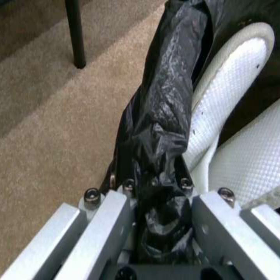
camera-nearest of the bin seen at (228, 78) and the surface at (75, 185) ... The bin seen at (228, 78)
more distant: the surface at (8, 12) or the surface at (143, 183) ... The surface at (8, 12)
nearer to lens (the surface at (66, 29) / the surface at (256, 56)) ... The surface at (256, 56)
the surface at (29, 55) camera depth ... 410 mm
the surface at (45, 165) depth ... 343 mm
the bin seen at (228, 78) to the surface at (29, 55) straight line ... 419 mm
